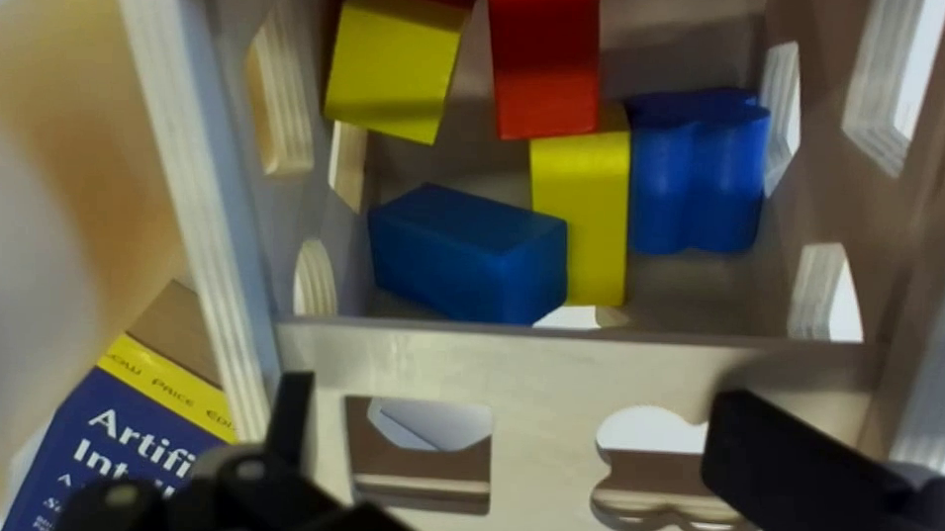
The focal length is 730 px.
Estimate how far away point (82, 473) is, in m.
0.336
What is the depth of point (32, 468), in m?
0.348
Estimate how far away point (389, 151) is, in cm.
24.2
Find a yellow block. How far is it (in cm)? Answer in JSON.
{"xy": [579, 163], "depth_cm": 20.4}
